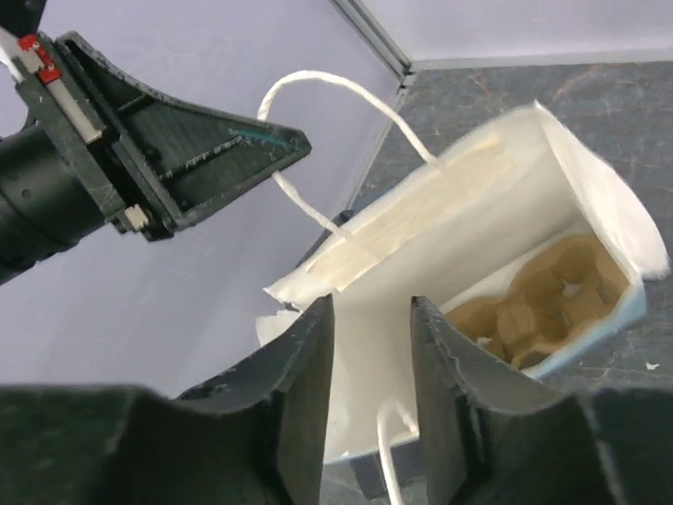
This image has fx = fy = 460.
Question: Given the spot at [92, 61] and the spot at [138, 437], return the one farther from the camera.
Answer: The spot at [92, 61].

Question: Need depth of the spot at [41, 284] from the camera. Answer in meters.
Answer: 0.604 meters.

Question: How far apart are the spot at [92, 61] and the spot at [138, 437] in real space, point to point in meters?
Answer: 0.236 meters.

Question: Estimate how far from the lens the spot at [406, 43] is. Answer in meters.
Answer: 0.794 meters.

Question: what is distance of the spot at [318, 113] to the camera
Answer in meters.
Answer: 0.797 meters.

